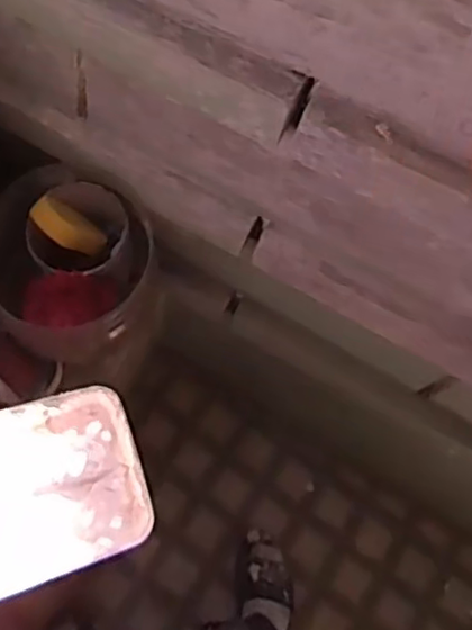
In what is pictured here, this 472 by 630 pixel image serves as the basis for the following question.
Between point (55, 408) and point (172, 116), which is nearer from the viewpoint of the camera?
point (55, 408)

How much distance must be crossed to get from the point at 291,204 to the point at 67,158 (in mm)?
339

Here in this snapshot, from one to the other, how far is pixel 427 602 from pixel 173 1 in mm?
1323

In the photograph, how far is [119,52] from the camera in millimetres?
739

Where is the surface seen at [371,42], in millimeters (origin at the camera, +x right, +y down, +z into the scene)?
(114, -234, 581)

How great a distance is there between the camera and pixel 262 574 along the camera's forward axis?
1.49 metres

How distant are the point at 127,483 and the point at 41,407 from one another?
84mm

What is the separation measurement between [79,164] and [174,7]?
14.19 inches

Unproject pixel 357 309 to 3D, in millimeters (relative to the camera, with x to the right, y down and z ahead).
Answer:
(153, -14, 935)

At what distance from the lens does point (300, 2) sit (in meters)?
0.57

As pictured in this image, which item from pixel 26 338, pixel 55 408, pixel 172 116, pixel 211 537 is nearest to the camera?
pixel 55 408

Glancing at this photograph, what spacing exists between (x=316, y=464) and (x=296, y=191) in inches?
36.25

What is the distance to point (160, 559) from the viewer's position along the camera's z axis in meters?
1.52

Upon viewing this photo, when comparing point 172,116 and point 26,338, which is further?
point 26,338

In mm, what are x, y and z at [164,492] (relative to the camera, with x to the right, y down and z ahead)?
(-159, 360, 1542)

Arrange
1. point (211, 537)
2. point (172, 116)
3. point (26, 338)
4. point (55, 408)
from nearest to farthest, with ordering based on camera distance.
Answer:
1. point (55, 408)
2. point (172, 116)
3. point (26, 338)
4. point (211, 537)

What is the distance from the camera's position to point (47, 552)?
20.07 inches

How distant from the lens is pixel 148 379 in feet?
5.02

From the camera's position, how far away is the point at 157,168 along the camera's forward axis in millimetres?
911

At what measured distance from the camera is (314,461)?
5.282 ft

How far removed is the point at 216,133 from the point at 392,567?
1126 mm

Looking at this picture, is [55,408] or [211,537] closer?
[55,408]

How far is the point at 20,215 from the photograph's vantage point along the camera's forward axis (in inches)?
37.92
